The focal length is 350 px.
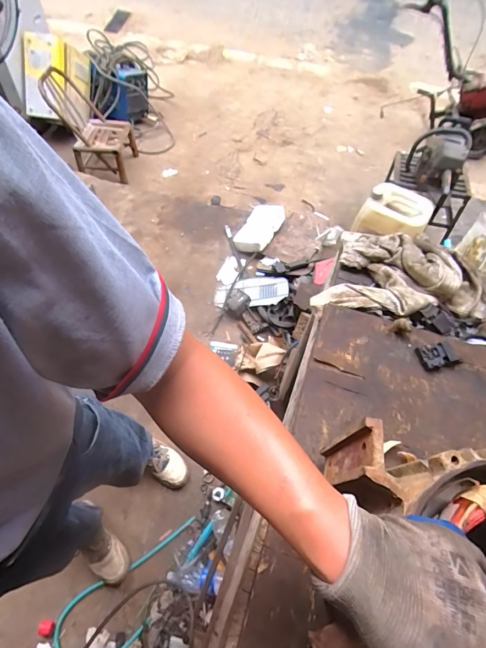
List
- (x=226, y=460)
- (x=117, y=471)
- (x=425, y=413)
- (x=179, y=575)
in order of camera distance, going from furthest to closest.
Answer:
(x=179, y=575) > (x=117, y=471) > (x=425, y=413) > (x=226, y=460)

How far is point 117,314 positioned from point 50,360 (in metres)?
0.059

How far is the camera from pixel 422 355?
615 millimetres

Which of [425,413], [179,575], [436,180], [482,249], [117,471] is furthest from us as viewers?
[436,180]

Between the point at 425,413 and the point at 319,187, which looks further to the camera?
the point at 319,187

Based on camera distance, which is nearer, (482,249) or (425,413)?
(425,413)

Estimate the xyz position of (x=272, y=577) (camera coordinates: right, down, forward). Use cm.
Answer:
(4.0, 33.7, 46.7)

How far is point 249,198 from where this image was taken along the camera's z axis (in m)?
2.279

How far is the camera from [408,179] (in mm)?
1798

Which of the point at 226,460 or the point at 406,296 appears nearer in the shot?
the point at 226,460

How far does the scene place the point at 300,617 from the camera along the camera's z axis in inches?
17.60

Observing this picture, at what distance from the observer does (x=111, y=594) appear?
1.123 meters

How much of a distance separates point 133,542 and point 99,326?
1219 millimetres

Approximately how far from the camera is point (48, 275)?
20.7cm

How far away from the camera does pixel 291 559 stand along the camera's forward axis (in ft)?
1.572

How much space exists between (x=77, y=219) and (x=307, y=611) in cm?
52.8

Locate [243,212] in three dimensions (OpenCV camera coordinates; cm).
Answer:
(0.2, -65.4, 207.7)

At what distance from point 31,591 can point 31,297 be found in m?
1.397

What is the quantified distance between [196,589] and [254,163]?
8.269 feet

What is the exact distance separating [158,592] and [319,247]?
1.567 m

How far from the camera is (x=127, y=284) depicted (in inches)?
9.80

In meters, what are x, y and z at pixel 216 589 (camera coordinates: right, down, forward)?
(-0.079, 0.805, 1.068)

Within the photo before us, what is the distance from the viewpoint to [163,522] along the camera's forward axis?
1226 mm
